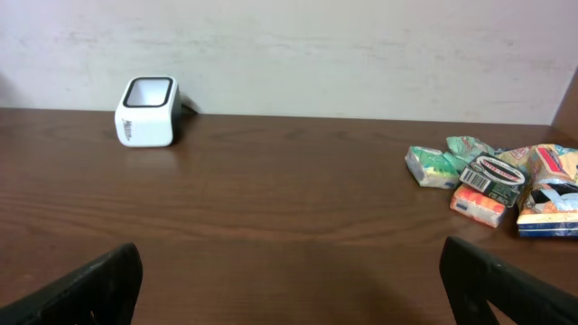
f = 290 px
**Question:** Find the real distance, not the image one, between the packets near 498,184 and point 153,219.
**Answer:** 41.4 cm

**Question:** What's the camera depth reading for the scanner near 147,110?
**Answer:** 46.4 cm

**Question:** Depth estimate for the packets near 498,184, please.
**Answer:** 34.7 cm

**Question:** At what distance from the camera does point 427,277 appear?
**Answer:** 28.8 cm

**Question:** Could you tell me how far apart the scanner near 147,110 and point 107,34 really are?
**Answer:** 20.4 cm

